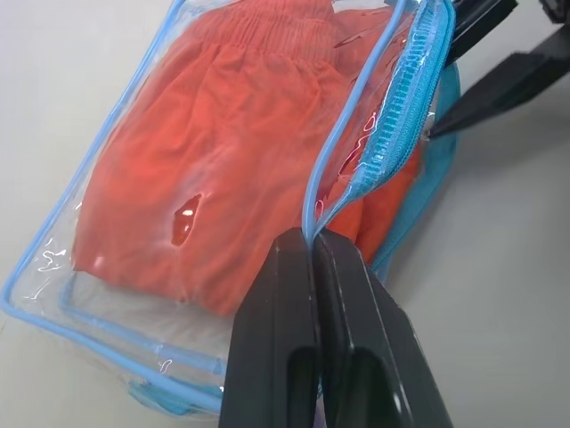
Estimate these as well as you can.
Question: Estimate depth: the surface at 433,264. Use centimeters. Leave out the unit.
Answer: 17.1

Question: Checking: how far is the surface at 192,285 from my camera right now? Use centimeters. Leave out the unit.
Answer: 14.5

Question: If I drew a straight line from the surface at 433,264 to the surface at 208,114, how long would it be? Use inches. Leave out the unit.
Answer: 5.1

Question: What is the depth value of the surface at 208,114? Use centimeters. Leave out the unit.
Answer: 16.0

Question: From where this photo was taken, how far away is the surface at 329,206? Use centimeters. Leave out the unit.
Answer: 9.8

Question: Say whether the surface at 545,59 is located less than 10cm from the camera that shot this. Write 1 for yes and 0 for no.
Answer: 0

